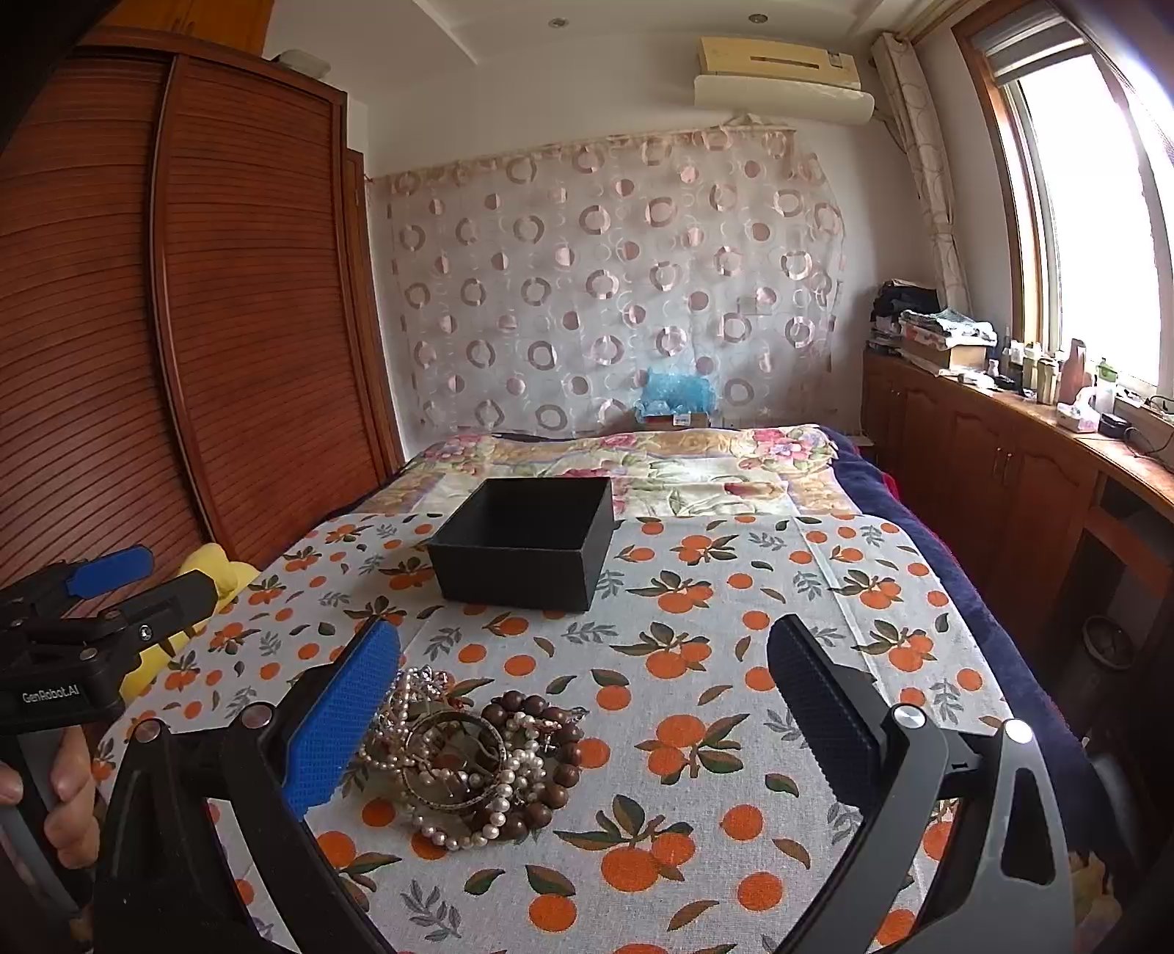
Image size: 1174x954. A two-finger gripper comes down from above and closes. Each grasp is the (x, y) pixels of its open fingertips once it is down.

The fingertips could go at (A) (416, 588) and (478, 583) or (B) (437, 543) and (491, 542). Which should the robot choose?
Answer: B

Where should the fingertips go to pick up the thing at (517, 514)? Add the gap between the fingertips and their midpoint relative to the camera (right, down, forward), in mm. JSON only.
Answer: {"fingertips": [[577, 544], [621, 554]], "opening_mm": 41, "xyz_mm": [10, 44, 367]}

